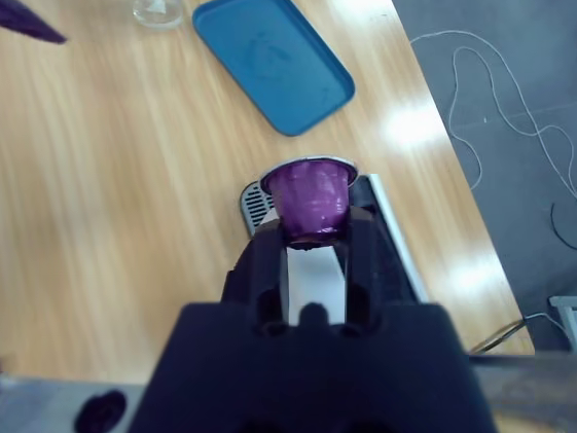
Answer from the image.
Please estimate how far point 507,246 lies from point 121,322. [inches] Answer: Around 68.9 in, point to point.
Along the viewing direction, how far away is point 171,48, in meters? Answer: 0.456 m.
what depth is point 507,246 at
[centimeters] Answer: Around 149.5 cm.
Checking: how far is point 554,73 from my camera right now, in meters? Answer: About 1.958 m.
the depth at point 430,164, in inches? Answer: Maybe 20.4 in.
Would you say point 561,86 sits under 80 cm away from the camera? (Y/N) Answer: N.
